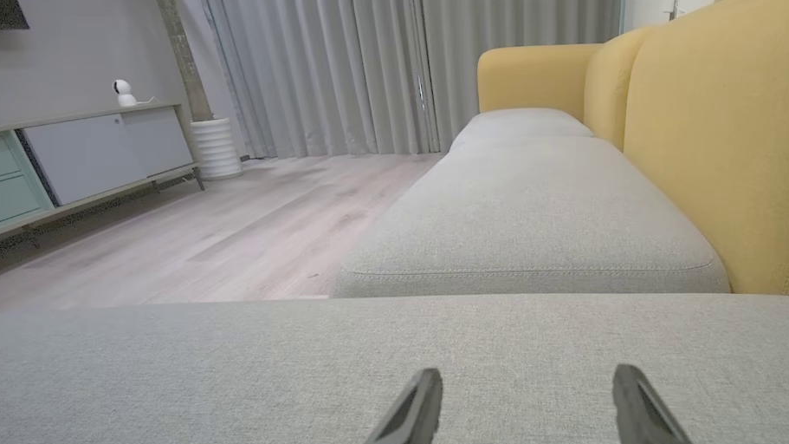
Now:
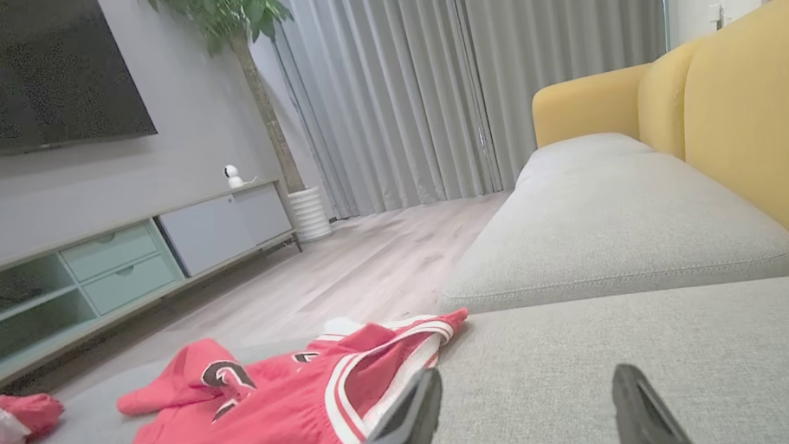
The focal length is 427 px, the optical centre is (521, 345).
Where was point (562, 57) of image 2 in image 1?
[514, 20]
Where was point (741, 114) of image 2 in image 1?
[680, 113]
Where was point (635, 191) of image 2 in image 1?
[567, 177]
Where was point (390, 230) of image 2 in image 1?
[309, 178]
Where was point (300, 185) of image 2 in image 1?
[208, 113]
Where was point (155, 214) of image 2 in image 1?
[18, 126]
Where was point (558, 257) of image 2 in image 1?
[474, 239]
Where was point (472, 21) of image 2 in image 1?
out of view
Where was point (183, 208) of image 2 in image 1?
[55, 123]
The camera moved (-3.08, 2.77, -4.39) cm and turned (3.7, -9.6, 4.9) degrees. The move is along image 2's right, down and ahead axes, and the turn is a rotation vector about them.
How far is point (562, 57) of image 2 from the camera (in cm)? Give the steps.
In image 1: (514, 20)
Lens distortion: small
With the camera's turn undone = (514, 20) rotated by (-3.7, 9.6, -4.9) degrees = (559, 59)
Disparity in x = 559 - 562 = -3 px, too small to triangulate
Estimated depth ≈ 311.3 cm
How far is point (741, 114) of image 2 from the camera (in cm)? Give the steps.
In image 1: (680, 113)
Lens distortion: small
With the camera's turn undone = (680, 113) rotated by (-3.7, 9.6, -4.9) degrees = (739, 116)
Disparity in x = 739 - 741 = -2 px, too small to triangulate
Estimated depth ≈ 85.0 cm
